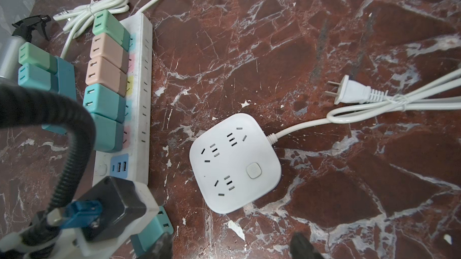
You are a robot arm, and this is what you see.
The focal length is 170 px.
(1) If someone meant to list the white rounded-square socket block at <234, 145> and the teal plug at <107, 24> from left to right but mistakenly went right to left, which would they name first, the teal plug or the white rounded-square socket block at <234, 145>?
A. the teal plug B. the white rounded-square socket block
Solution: B
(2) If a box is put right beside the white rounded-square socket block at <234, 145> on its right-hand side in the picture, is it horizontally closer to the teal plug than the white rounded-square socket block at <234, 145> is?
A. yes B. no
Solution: B
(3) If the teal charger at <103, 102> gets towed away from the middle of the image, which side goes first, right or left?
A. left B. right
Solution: A
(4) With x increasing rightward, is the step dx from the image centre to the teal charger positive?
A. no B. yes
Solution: A
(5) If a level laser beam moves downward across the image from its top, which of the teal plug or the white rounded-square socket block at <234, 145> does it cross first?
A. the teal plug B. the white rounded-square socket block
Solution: A
